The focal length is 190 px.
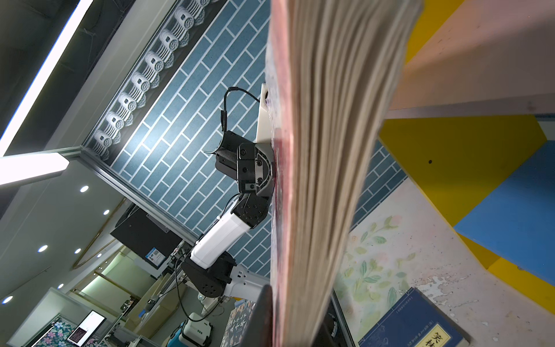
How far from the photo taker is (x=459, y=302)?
0.39m

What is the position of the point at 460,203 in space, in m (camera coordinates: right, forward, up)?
(0.313, 0.343, -0.036)

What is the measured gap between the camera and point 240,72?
64.3cm

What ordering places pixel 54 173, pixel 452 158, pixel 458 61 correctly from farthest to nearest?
1. pixel 54 173
2. pixel 452 158
3. pixel 458 61

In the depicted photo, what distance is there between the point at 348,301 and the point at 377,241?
7.88 inches

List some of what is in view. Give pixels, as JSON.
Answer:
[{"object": "illustrated book", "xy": [324, 150]}]

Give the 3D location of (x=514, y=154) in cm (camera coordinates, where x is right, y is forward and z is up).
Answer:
(39.0, 32.8, 4.4)

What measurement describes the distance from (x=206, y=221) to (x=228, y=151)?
0.54 m

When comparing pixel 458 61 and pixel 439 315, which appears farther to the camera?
pixel 439 315

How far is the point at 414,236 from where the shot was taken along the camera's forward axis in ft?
1.83

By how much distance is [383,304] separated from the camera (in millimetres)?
502

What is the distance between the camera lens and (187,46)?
2.003ft

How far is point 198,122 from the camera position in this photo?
0.68 meters

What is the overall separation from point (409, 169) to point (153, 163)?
777 mm

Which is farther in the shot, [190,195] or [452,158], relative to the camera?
[190,195]

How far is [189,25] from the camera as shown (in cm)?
59.5

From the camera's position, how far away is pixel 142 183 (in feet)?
2.38

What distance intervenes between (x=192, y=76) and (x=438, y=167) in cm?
69.7
